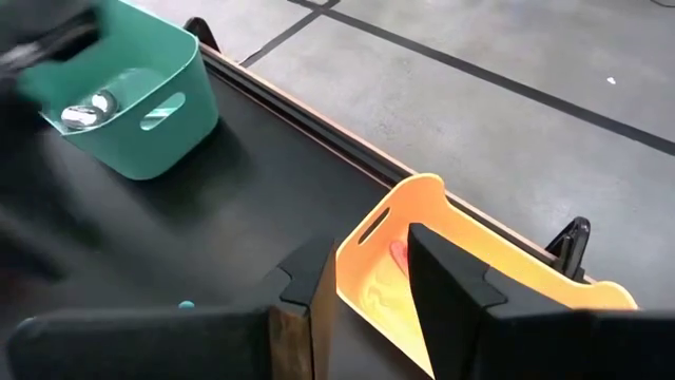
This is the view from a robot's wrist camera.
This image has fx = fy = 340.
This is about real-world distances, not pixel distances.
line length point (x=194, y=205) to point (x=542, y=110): 1.6 meters.
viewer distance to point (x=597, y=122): 1.4 meters.
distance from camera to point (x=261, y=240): 0.4 meters.
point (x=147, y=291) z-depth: 0.4 meters.
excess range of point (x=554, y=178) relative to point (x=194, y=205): 0.9 meters.
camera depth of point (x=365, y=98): 1.6 meters.
